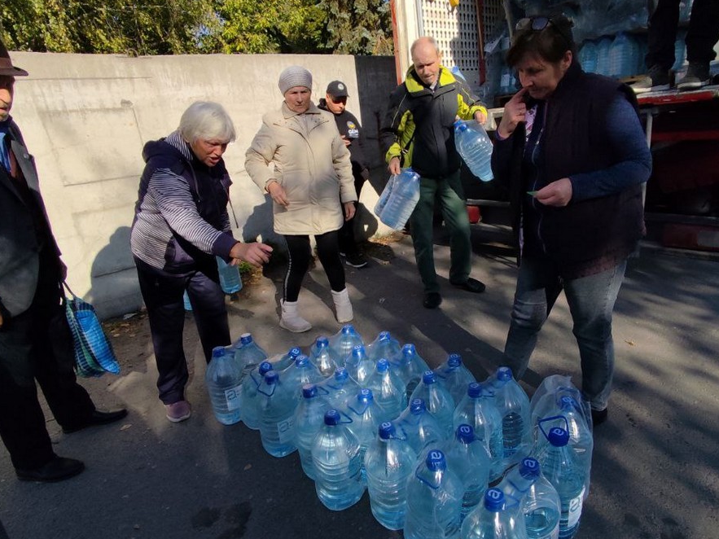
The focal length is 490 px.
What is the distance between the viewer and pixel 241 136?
17.9 ft

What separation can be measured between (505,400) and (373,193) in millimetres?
4652

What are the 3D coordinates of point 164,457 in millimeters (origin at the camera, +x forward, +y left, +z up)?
(2808, 1086, -1062)

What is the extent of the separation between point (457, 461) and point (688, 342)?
2340mm

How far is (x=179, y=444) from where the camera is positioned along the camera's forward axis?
291 cm

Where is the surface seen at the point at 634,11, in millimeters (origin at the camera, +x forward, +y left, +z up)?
(5240, -3037, 2835)

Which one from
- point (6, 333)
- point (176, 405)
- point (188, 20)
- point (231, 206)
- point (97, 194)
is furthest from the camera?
point (188, 20)

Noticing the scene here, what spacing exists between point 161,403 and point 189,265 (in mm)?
1105

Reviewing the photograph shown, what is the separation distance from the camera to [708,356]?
315 cm

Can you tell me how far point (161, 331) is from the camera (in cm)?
296

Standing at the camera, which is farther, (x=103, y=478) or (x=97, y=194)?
(x=97, y=194)

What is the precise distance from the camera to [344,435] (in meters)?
2.31

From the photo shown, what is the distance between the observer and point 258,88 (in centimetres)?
553

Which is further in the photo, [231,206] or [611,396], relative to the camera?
[231,206]

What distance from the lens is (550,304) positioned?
2.57 metres

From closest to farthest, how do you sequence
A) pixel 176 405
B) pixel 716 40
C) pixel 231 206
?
pixel 176 405 → pixel 716 40 → pixel 231 206

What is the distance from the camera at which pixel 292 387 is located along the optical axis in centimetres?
282

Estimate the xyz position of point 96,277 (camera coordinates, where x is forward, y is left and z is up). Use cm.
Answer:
(464, 239, -8)

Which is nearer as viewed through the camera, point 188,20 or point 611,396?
point 611,396

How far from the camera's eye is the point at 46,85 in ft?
13.8

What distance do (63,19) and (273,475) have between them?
49.7ft

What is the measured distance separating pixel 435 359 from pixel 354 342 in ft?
2.23

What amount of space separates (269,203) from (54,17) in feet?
38.8
